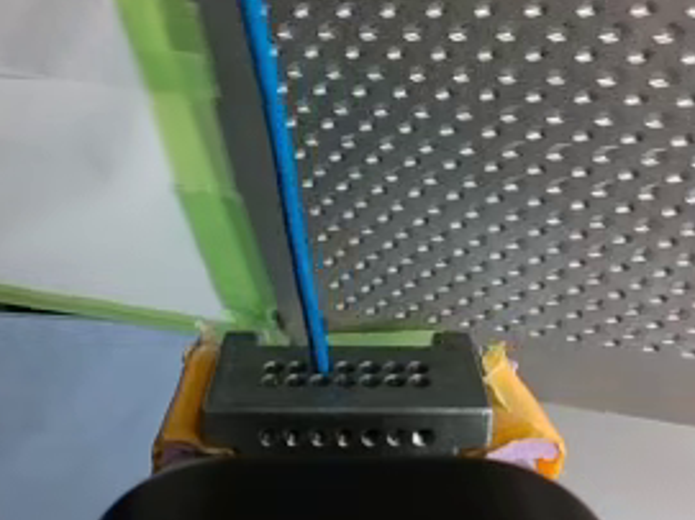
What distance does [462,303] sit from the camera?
1.488 feet

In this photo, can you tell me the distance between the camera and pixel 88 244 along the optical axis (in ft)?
1.756

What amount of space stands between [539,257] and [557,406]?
132 millimetres

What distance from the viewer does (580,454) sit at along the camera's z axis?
534 mm

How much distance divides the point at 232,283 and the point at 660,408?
10.90 inches

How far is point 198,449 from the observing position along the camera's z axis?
109 millimetres

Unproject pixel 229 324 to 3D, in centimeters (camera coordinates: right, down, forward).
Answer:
(-8.5, 4.6, 55.4)

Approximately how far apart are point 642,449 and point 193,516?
0.484m

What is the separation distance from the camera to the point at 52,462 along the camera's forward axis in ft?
2.352

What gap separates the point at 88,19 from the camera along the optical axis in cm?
39.0

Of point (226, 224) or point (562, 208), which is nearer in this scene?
point (562, 208)

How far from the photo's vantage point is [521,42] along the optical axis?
0.324m

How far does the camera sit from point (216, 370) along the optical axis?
0.119 meters

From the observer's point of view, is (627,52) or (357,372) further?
(627,52)

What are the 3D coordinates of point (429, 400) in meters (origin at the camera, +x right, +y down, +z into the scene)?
(0.012, 0.020, 0.108)

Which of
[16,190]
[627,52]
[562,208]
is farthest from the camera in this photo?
[16,190]

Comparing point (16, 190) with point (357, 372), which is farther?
point (16, 190)

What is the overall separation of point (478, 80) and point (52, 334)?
0.441 metres

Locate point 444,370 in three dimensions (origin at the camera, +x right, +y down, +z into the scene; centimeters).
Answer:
(1.5, 1.7, 11.6)

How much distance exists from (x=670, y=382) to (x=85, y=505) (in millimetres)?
552

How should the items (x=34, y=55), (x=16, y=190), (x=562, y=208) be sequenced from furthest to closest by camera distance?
1. (x=16, y=190)
2. (x=34, y=55)
3. (x=562, y=208)

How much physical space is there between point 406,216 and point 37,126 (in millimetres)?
233

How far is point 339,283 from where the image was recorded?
0.477 m
